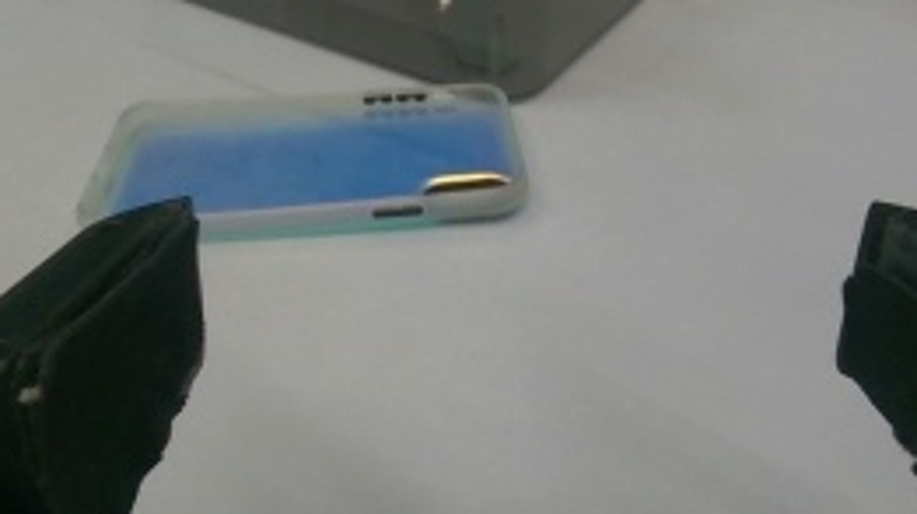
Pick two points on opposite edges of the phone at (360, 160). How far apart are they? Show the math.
Actual size ≈ 15.4 cm
Opposite edges: (94, 175), (520, 151)
Size in the image = √((520 − 94)² + (175 − 151)²) = 427 px
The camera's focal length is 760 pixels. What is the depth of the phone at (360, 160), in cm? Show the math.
Distance from the camera = focal length × actual size / size in the image = 760 × 15.4 / 427 = 27.4 cm
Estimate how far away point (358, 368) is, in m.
0.206
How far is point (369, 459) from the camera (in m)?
0.185
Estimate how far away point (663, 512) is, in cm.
17.3
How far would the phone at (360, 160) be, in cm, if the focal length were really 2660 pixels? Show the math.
Distance from the camera = focal length × actual size / size in the image = 2660 × 15.4 / 427 = 95.9 cm
